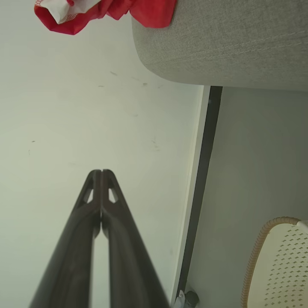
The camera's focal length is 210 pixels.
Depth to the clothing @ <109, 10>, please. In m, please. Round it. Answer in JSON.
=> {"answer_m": 0.27}
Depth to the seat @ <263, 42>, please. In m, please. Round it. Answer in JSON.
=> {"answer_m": 0.19}
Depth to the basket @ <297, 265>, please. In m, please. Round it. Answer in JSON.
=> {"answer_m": 0.47}
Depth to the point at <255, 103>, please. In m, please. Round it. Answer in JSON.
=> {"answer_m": 0.61}
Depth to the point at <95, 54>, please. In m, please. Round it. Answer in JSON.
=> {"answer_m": 0.55}
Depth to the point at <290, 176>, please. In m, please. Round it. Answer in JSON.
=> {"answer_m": 0.53}
